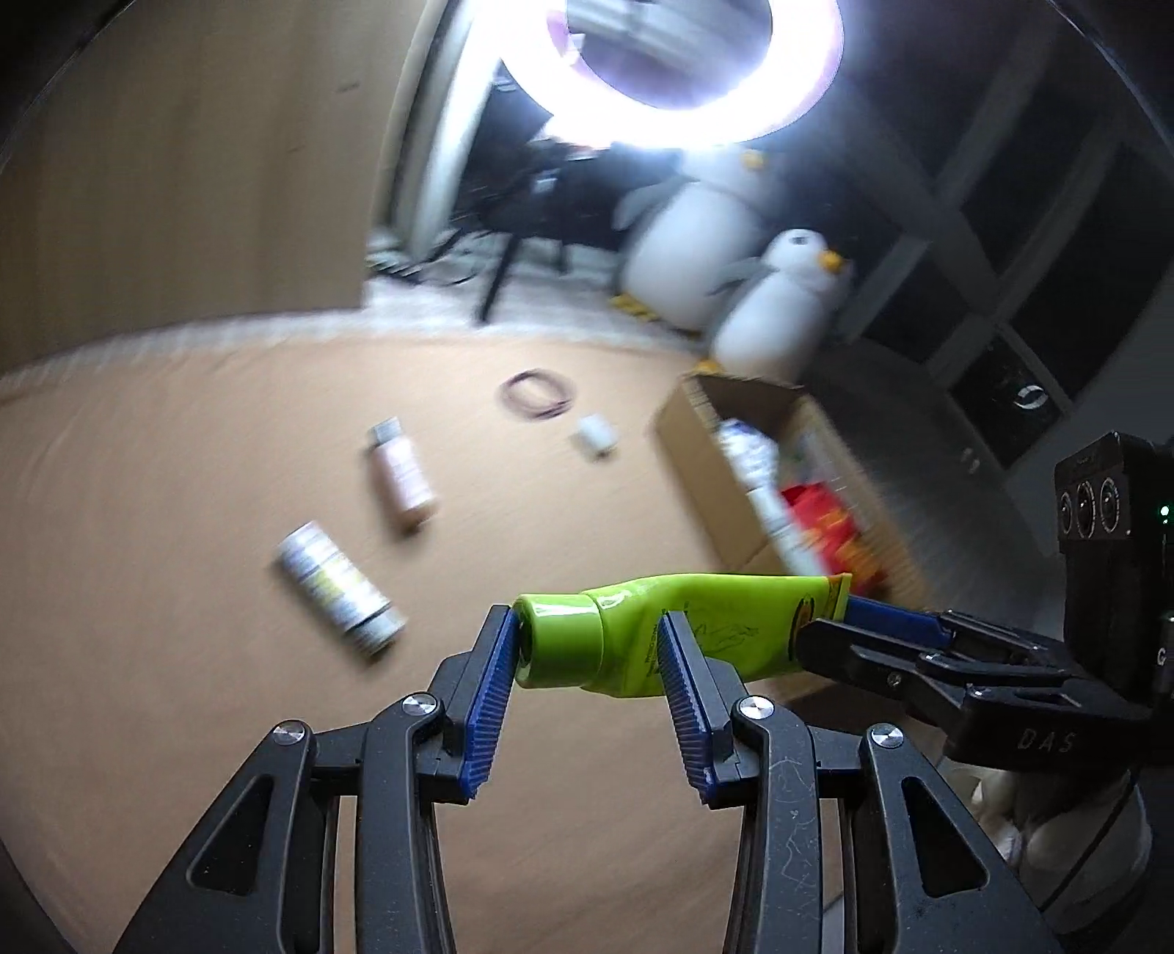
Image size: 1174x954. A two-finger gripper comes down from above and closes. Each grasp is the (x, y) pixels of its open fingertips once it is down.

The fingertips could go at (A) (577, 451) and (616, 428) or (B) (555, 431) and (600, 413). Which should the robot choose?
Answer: A

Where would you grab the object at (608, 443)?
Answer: [[580, 465], [610, 418]]

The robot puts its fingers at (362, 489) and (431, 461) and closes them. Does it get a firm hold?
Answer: Yes

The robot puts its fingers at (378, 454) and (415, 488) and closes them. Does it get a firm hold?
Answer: No

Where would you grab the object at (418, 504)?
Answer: [[366, 485], [429, 468]]

